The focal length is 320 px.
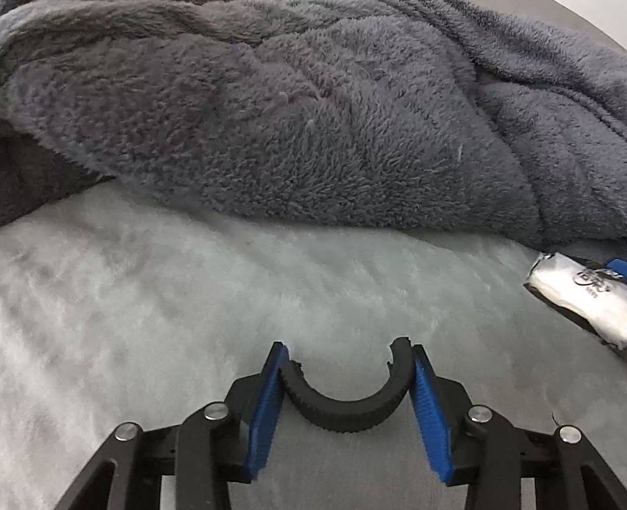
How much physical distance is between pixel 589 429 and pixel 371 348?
15.1cm

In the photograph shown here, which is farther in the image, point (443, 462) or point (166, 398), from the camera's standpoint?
point (166, 398)

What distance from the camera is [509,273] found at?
0.652 feet

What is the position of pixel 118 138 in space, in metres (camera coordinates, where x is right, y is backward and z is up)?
(-0.083, -0.110, 0.049)

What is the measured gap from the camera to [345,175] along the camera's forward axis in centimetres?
16.1

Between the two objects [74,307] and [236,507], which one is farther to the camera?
[74,307]

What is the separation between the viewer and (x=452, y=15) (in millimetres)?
232

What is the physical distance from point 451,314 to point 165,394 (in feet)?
0.466

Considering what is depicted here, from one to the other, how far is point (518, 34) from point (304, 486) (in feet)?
1.194

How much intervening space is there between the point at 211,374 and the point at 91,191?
144mm

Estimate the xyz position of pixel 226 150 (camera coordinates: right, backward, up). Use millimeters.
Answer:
(-40, -135, 47)

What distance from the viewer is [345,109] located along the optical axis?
0.159 m

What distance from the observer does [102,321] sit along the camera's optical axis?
0.111 meters

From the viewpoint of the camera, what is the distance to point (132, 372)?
0.100 meters

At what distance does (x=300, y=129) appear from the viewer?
0.146 metres

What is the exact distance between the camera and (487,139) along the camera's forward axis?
7.43 inches

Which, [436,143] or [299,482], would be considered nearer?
[299,482]

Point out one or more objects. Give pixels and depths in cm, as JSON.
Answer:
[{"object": "pack", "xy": [583, 295], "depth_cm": 8.1}, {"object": "pale grey bed cover", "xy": [141, 301], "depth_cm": 12.4}, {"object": "thick dark grey fleece blanket", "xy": [297, 107], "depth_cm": 14.7}]
